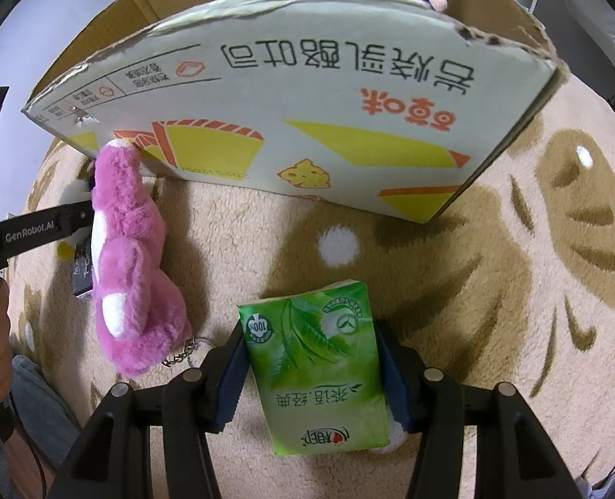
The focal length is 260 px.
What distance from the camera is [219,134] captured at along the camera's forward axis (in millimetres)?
86

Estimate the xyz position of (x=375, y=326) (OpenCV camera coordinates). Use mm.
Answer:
(28, 32, 102)

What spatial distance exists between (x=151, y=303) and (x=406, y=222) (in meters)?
0.126

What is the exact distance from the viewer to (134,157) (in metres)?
0.102

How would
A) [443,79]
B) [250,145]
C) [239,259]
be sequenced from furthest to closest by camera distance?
1. [239,259]
2. [250,145]
3. [443,79]

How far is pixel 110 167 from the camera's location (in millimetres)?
94

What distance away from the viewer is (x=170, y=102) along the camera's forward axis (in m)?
0.067

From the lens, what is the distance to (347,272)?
0.417ft

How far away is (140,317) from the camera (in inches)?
3.27

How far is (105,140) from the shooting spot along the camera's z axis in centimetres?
10.2

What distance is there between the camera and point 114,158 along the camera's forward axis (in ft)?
0.311

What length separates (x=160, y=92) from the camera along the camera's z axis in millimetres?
61

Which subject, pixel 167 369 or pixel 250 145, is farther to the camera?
pixel 167 369

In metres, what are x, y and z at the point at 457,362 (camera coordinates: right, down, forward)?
(0.076, 0.057, 0.108)

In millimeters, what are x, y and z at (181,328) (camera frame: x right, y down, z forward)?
(-60, 37, 110)

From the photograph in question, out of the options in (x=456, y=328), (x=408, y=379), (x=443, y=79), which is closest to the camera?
(x=443, y=79)

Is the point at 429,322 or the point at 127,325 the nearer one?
the point at 127,325

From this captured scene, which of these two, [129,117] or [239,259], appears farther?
[239,259]

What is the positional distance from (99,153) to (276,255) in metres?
0.112

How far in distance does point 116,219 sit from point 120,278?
0.033 meters

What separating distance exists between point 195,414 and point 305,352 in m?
0.046

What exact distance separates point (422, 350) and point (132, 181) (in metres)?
0.163

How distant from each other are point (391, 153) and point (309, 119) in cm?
2.8
